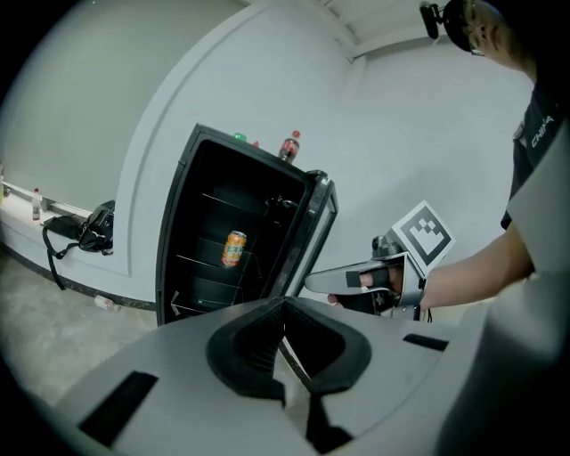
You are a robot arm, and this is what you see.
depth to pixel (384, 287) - 13.9 cm
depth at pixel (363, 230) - 58.1 cm
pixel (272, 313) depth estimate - 8.4 cm
